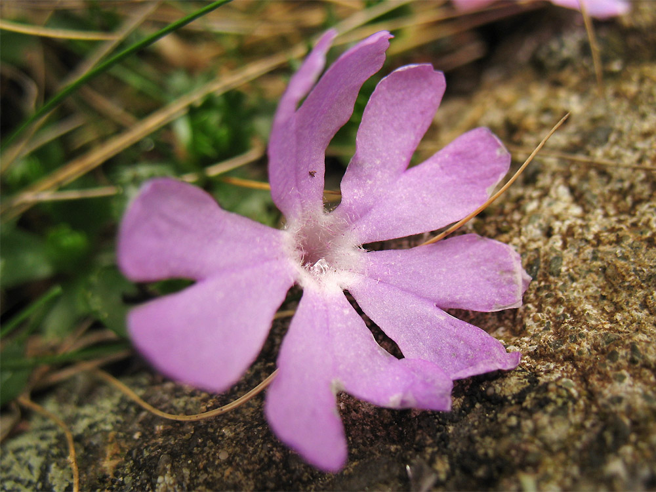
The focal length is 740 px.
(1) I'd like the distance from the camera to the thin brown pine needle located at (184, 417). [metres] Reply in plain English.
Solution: The thin brown pine needle located at (184, 417) lies at roughly 0.048 metres from the camera.
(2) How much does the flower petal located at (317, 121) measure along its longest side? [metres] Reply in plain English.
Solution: From one end to the other, the flower petal located at (317, 121) is roughly 0.013 metres.
